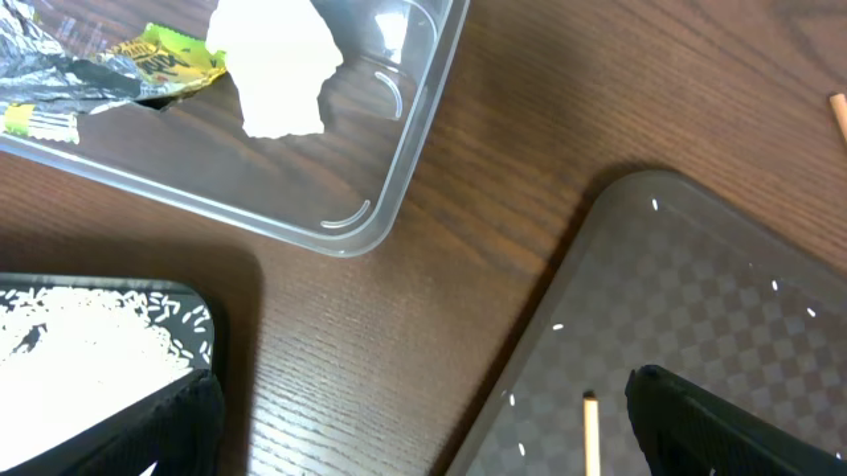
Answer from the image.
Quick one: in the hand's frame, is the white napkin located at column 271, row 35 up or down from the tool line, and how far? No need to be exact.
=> up by 7 cm
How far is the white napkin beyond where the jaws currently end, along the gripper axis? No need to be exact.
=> 17 cm
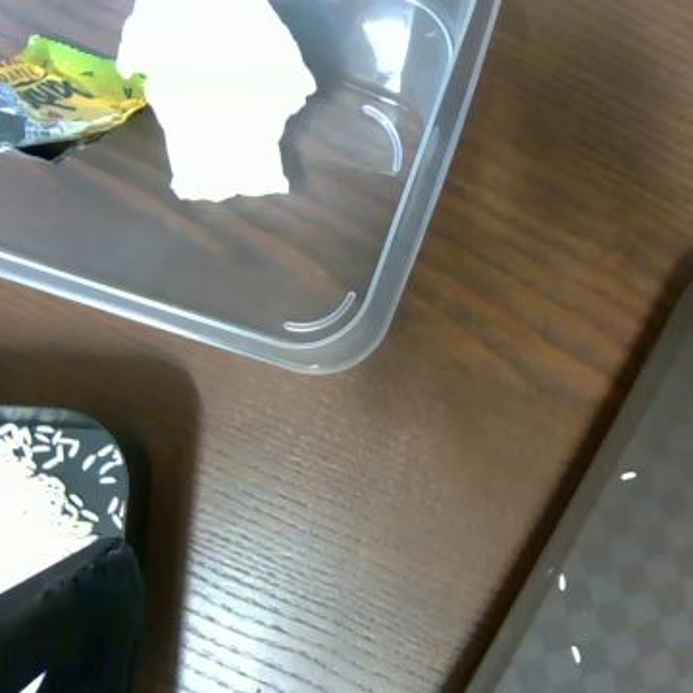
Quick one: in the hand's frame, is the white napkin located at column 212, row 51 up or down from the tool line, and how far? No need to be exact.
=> up by 7 cm
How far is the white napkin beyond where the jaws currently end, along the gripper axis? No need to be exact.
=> 17 cm
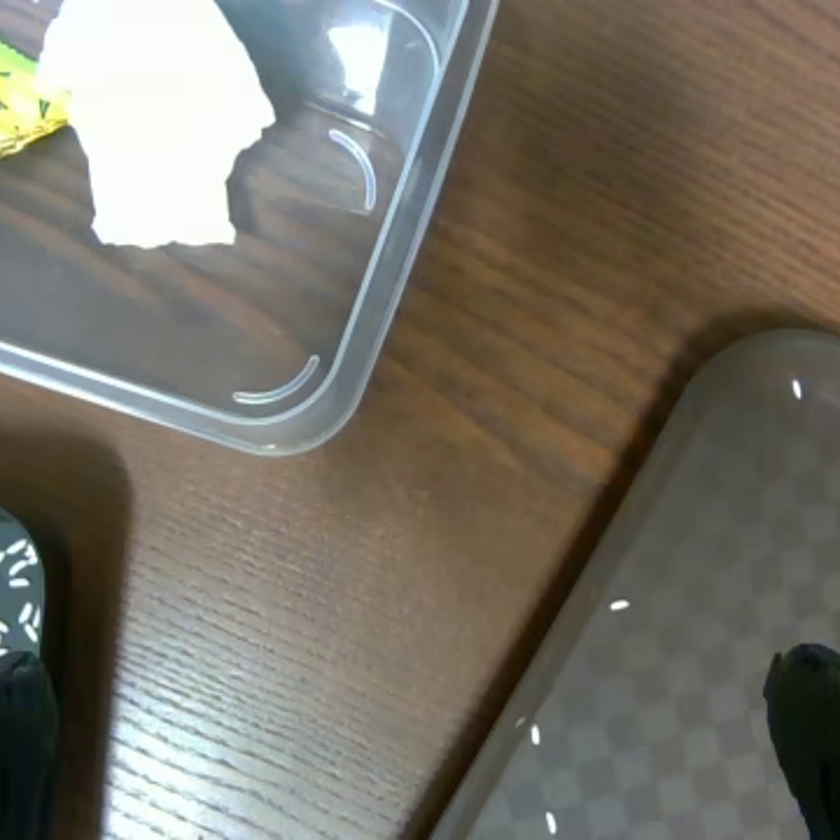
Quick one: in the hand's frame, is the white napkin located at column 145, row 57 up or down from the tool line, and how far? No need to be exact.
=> up by 7 cm
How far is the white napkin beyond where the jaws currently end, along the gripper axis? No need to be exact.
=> 17 cm
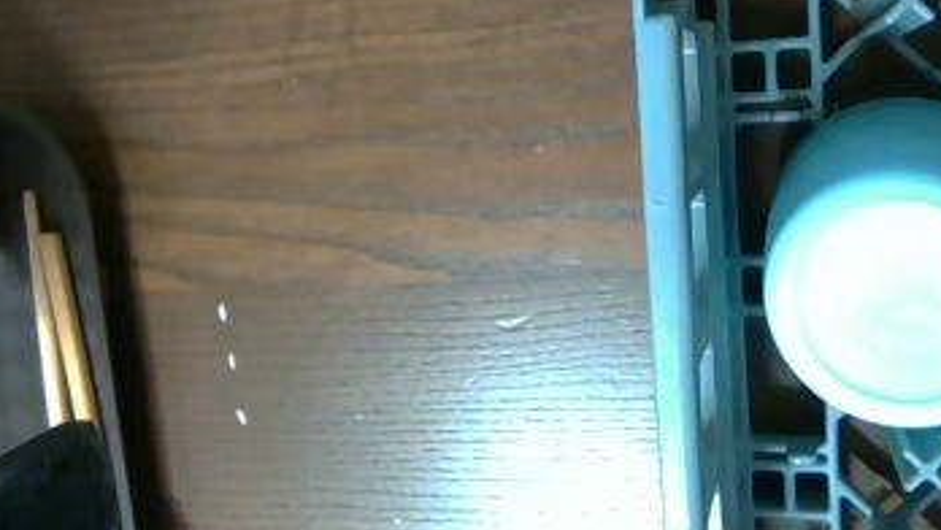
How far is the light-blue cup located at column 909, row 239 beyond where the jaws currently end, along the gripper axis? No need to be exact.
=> 9 cm
